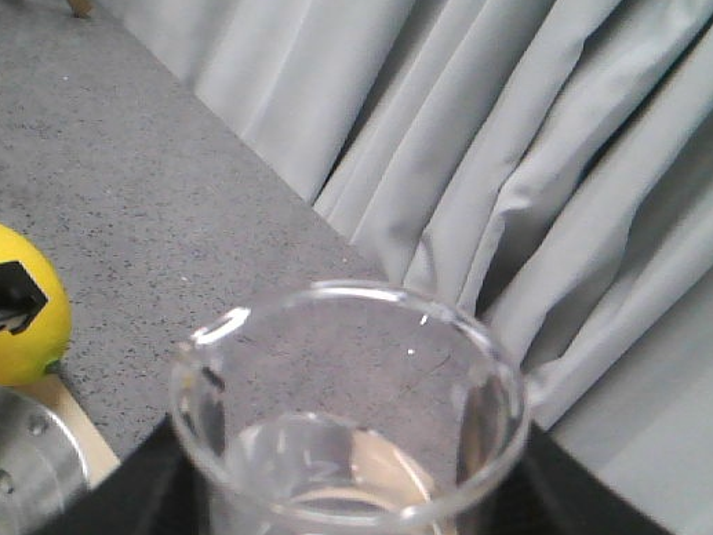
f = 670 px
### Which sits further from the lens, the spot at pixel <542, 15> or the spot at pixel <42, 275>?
the spot at pixel <542, 15>

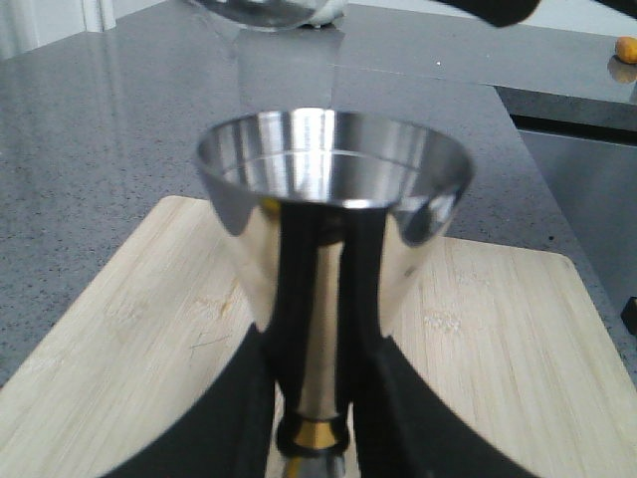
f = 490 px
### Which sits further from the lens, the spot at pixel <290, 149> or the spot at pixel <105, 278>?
the spot at pixel <105, 278>

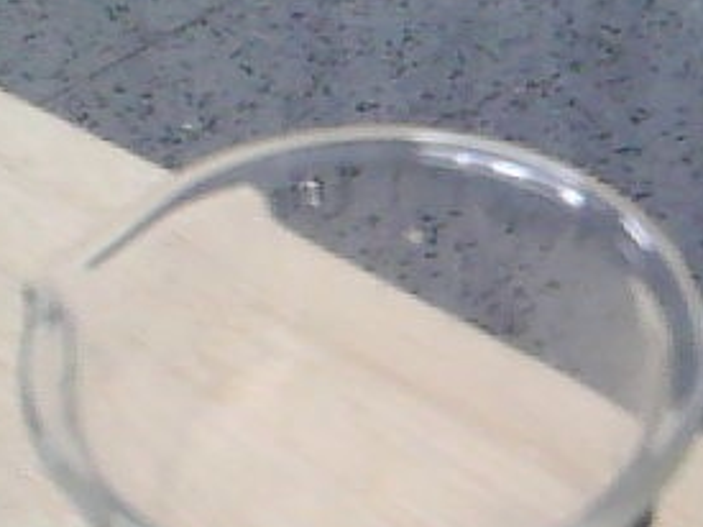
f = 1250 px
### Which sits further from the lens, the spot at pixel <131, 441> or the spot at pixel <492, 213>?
the spot at pixel <492, 213>

